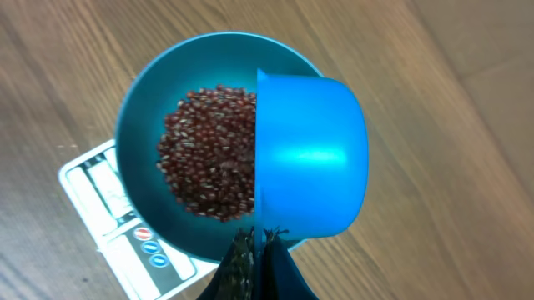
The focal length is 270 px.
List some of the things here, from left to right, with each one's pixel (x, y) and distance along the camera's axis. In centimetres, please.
white kitchen scale: [147, 267], 24.6 cm
teal bowl: [227, 58], 22.6 cm

